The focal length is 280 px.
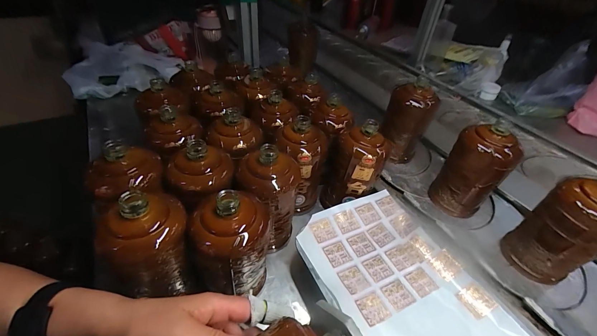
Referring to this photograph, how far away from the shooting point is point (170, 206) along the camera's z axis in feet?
1.062

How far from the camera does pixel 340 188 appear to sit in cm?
49.2

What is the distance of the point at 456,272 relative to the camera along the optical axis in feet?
1.275

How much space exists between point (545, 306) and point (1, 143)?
2.242 meters

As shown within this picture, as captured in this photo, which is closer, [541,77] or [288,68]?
[288,68]

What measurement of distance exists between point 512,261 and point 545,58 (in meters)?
0.982

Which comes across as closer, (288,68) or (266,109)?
(266,109)

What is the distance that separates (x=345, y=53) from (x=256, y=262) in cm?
101.4

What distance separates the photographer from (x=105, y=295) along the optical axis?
26.8cm

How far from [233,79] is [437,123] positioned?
0.585m

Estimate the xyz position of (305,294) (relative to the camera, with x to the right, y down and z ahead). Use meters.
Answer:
(0.011, 0.188, 0.408)

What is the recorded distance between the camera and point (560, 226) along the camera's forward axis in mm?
373

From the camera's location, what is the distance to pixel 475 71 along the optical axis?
0.975 m

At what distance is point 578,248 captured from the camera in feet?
1.214

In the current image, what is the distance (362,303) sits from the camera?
0.353 meters

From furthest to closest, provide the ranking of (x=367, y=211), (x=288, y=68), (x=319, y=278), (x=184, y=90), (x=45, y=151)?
1. (x=45, y=151)
2. (x=288, y=68)
3. (x=184, y=90)
4. (x=367, y=211)
5. (x=319, y=278)

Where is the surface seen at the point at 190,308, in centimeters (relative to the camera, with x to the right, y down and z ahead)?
(-9.8, 12.9, 25.2)

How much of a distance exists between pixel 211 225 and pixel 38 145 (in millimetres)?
1793

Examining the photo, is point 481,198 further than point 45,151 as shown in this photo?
No

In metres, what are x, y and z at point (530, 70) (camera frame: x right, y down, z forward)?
(0.867, -0.364, 1.029)

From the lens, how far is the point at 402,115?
57.1 cm

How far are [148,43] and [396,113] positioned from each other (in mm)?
716

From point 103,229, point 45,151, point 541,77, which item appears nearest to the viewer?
point 103,229
